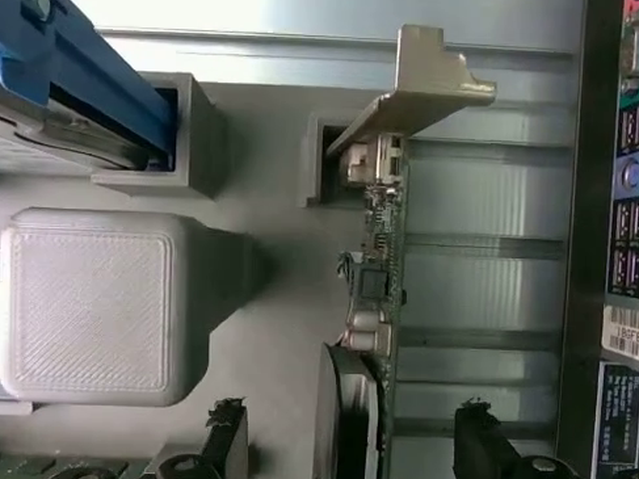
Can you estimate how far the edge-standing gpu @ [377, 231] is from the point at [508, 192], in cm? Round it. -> approximately 9 cm
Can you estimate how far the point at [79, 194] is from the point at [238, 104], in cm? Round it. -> approximately 7 cm
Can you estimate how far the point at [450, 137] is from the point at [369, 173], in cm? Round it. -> approximately 8 cm
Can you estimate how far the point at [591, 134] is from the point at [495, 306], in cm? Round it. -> approximately 8 cm
